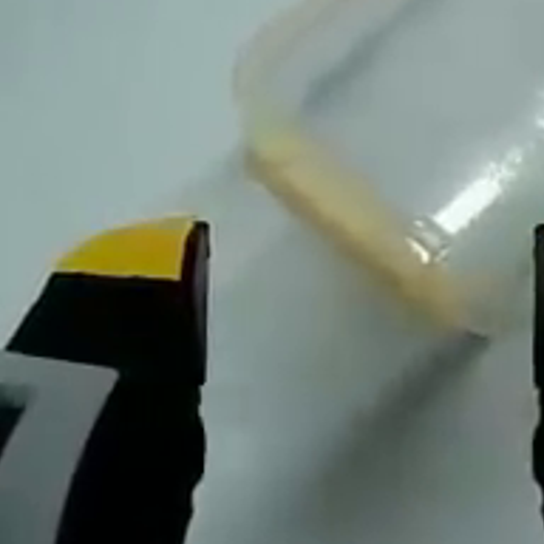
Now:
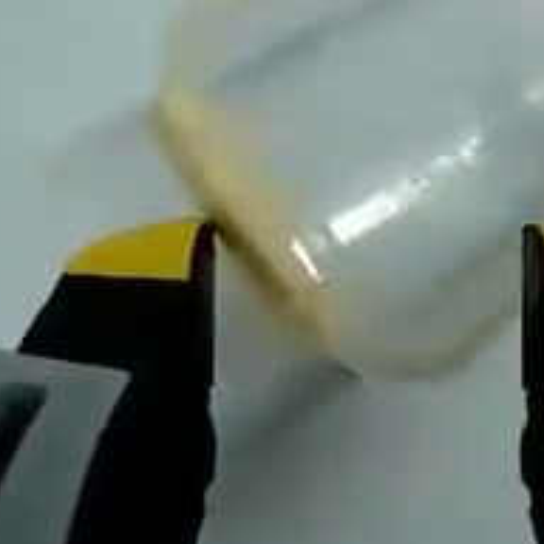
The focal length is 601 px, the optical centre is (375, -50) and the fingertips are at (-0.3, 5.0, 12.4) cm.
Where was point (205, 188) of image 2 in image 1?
[310, 213]
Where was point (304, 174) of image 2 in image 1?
[398, 173]
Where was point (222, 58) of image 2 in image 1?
[292, 90]
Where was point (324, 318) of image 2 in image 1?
[442, 294]
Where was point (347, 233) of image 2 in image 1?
[447, 212]
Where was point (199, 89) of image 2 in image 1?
[281, 124]
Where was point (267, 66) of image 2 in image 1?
[337, 86]
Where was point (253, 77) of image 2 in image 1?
[327, 100]
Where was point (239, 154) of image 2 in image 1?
[332, 173]
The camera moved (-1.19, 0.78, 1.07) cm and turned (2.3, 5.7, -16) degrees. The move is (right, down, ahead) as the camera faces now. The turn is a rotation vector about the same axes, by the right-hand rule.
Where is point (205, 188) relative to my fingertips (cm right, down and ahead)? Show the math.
In image 1: (310, 213)
Lens distortion: too large to triangulate
Estimated depth ≈ 17.5 cm
Right of the camera ≈ -5.4 cm
Down from the camera ≈ 7.6 cm
Offset = (right, down, depth) - fingertips = (-5.4, 7.6, 17.5) - (-0.3, 5.0, 12.4) = (-5.1, 2.6, 5.1) cm
Between the fingers? no
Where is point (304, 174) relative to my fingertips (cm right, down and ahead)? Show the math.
In image 1: (398, 173)
Lens distortion: large, but it mostly cancels out here
Corrected for the turn = (398, 173) rotated by (-2.3, -5.7, 16) degrees = (272, 191)
Disparity in x = 272 - 304 = -32 px
Pixels from centre = 272 - 375 = -103 px
Depth = (focal length · move right - pixels from centre · move ahead) / disparity = (601 · (-1.19) - (-103) · 1.07) / (-32) = (-715.19 - (-110.21)) / (-32) = -604.98 / (-32) = 18.9 cm
Right of the camera ≈ -2.4 cm
Down from the camera ≈ 7.4 cm
Offset = (right, down, depth) - fingertips = (-2.4, 7.4, 18.9) - (-0.3, 5.0, 12.4) = (-2.1, 2.4, 6.5) cm
Between the fingers? no
